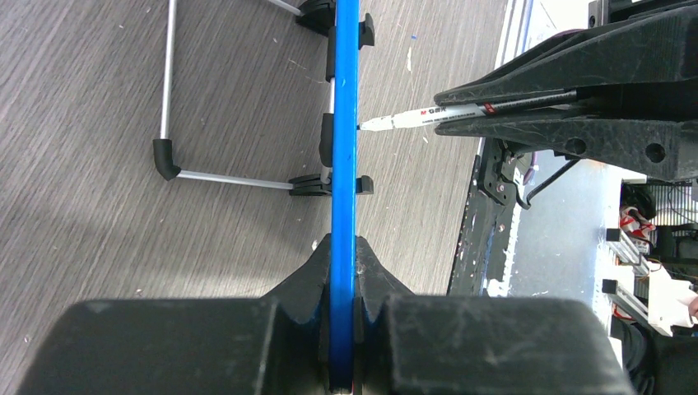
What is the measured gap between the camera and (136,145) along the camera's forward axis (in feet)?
0.720

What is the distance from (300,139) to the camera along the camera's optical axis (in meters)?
0.296

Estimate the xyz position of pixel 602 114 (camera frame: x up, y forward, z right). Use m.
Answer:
(0.038, 0.159, 0.114)

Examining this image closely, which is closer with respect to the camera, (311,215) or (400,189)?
(311,215)

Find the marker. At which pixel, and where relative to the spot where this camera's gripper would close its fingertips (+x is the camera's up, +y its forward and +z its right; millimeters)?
(420,118), offset (66, 60, 45)

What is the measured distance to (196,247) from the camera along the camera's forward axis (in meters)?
0.239

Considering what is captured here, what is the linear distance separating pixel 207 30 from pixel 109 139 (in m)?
0.103

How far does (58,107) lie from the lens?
196mm

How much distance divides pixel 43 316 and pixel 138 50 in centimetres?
16.4

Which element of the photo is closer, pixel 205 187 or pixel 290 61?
pixel 205 187

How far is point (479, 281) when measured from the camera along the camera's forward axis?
1.486 feet

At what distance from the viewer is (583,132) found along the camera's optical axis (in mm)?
154

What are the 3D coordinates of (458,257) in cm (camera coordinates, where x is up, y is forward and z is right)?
(-6.9, 42.8, 13.3)

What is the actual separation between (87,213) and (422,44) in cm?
36.4

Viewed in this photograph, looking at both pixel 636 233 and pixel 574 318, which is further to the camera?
pixel 636 233

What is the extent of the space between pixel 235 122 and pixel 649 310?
3.523ft

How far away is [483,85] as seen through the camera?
0.184 metres

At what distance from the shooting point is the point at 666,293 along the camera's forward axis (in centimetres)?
87.0
